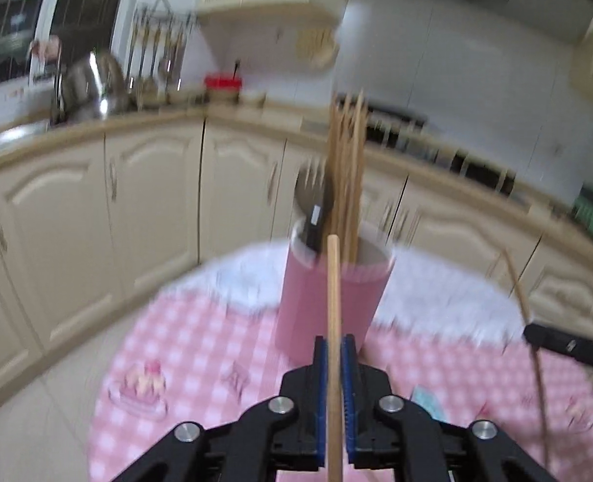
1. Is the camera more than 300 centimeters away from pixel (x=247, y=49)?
Nope.
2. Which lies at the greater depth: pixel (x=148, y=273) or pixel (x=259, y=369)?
Pixel (x=148, y=273).
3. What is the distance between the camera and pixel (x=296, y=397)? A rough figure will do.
8 centimeters.
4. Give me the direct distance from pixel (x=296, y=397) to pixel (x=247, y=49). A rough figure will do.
188 centimeters.
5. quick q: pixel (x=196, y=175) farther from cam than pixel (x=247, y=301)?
Yep.
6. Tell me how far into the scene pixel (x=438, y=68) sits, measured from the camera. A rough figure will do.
105 centimeters.
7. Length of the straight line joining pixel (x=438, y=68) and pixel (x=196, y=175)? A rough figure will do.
112 centimeters.
